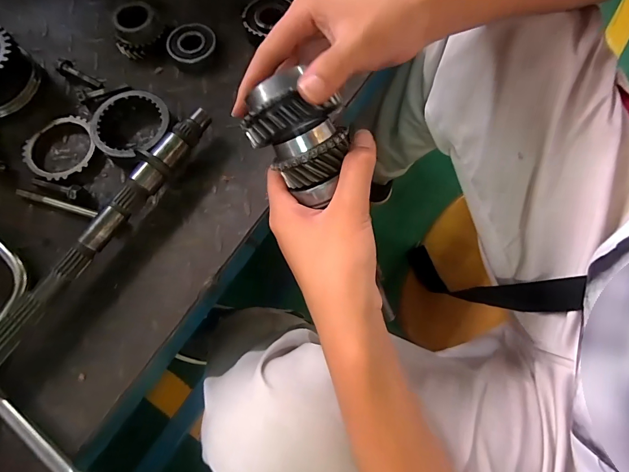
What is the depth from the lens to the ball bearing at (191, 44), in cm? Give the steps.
Edge pixels: (166, 43), (216, 43)
Actual size across the line of sight ~ 5.1 cm
Size in the image = 216 - 166 = 50 px
Focal length ~ 350 px
Distance from the camera = focal length * actual size / size in the image = 350 * 5.1 / 50 = 35.7 cm
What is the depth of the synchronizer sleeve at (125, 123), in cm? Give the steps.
Edge pixels: (89, 123), (170, 123)
Actual size across the line of sight ~ 7.4 cm
Size in the image = 170 - 89 = 81 px
Distance from the camera = focal length * actual size / size in the image = 350 * 7.4 / 81 = 32.0 cm
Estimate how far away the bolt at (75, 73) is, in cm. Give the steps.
Edge pixels: (57, 61), (102, 87)
Actual size across the line of sight ~ 5.2 cm
Size in the image = sqrt((102 - 57)**2 + (87 - 61)**2) = 52 px
Distance from the camera = focal length * actual size / size in the image = 350 * 5.2 / 52 = 35.0 cm
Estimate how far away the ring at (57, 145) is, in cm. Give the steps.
Edge pixels: (30, 170), (89, 125)
Actual size across the line of sight ~ 6.9 cm
Size in the image = sqrt((89 - 30)**2 + (170 - 125)**2) = 74 px
Distance from the camera = focal length * actual size / size in the image = 350 * 6.9 / 74 = 32.6 cm
